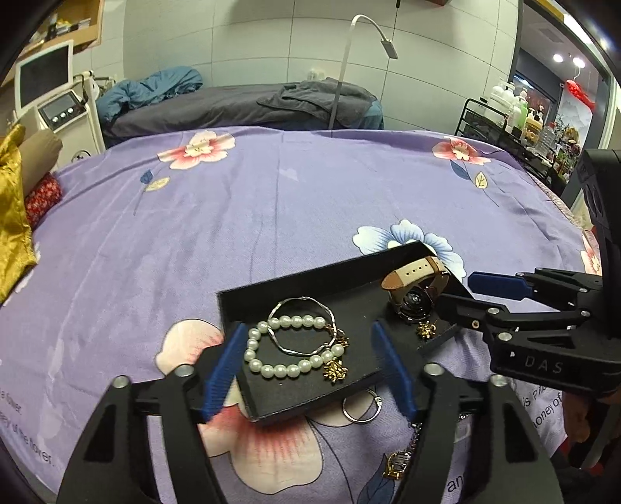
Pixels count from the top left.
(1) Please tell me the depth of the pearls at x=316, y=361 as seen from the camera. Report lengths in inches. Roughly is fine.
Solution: It's 7 inches away.
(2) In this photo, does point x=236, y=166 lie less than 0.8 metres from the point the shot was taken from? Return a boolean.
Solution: True
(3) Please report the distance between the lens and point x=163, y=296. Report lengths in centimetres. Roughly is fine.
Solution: It's 20 centimetres away.
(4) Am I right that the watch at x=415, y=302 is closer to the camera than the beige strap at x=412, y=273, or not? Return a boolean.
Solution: False
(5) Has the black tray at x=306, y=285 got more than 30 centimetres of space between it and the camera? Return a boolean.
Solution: False
